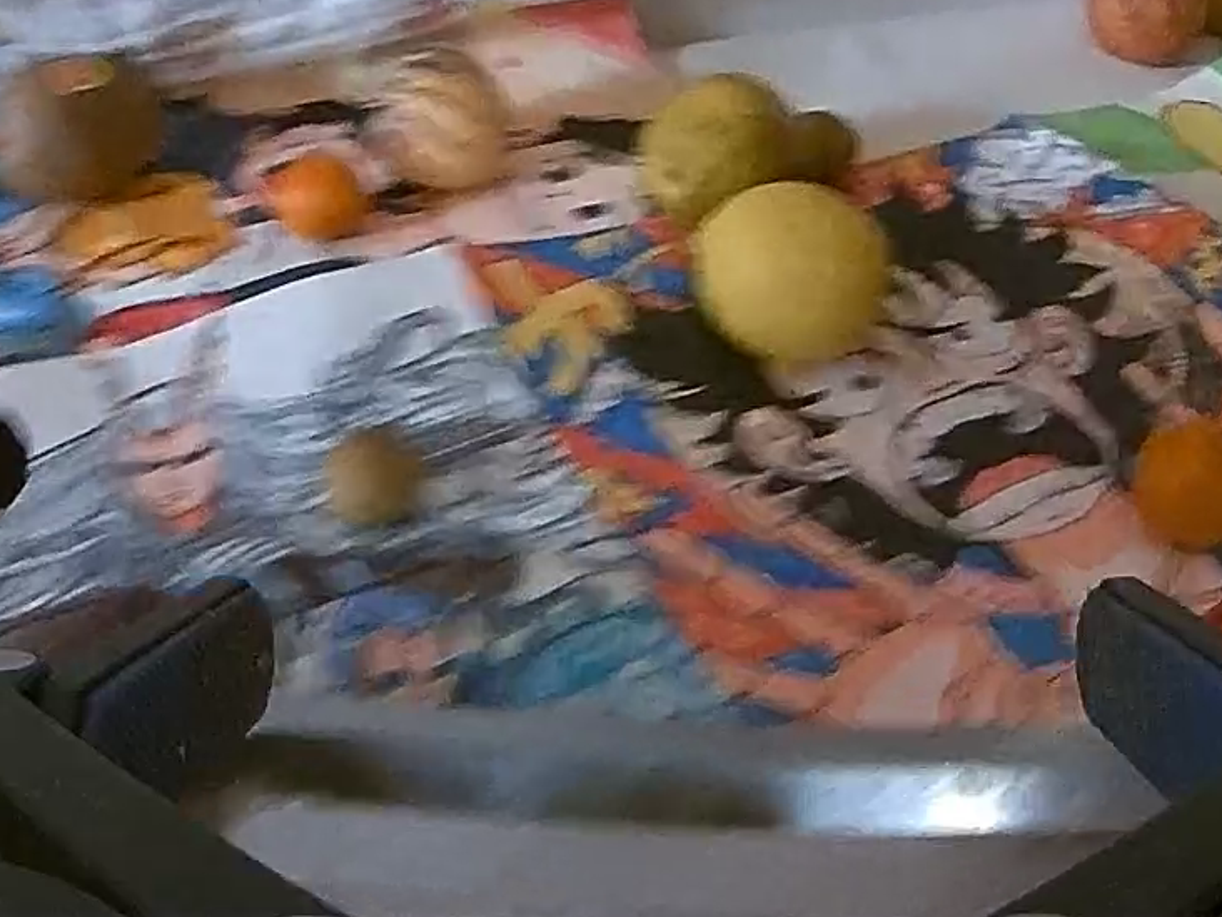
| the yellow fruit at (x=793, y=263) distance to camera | 15 inches |
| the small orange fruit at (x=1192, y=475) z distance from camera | 13 inches |
